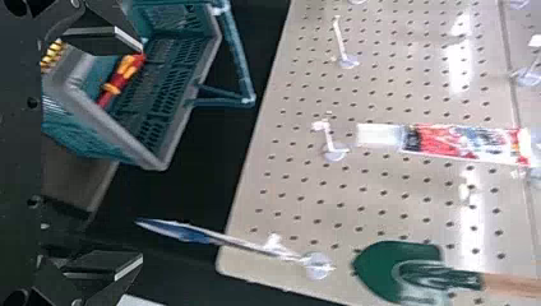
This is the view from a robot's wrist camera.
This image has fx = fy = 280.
Given the pegboard @ [375, 211] and the spot at [465, 149], return the one farther from the camera.
the pegboard @ [375, 211]

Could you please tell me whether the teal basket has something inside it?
Yes, it does.

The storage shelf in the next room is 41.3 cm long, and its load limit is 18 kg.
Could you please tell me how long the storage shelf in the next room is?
41.3 cm

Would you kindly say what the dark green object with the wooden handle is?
It appears to be a small garden trowel or shovel.

distance camera the spot at [389, 46]
50.8 cm

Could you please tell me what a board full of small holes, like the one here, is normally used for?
Hanging tools or goods on hooks

